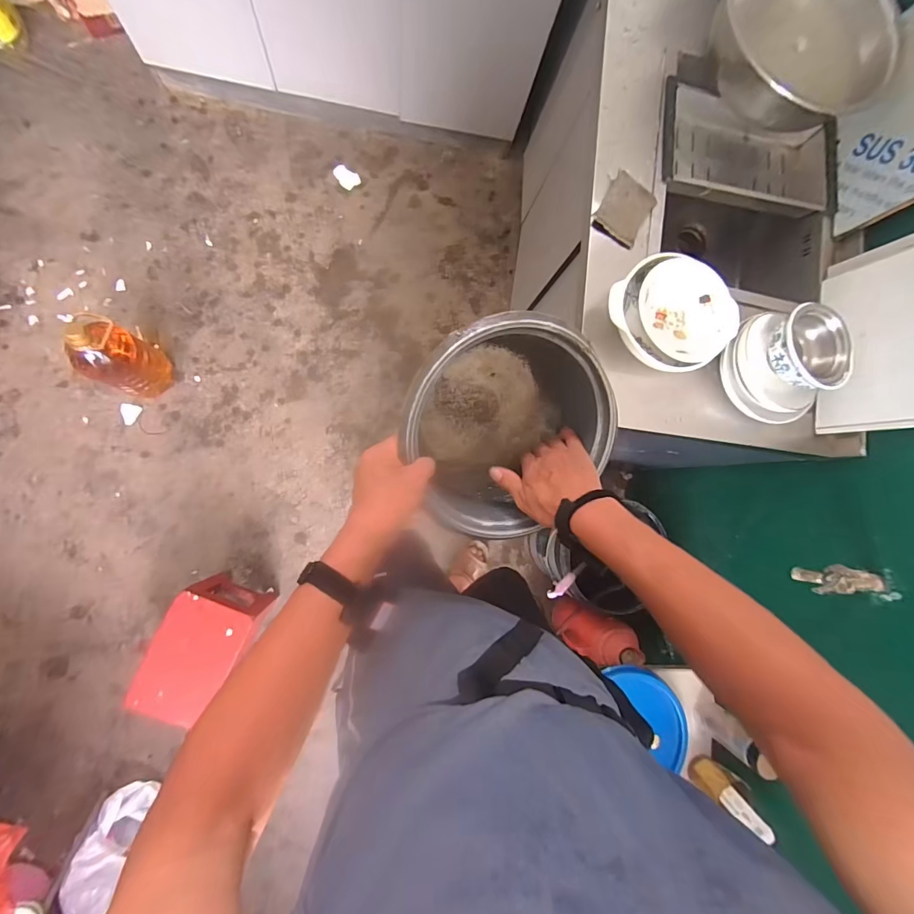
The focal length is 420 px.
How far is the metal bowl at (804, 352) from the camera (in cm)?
72.2
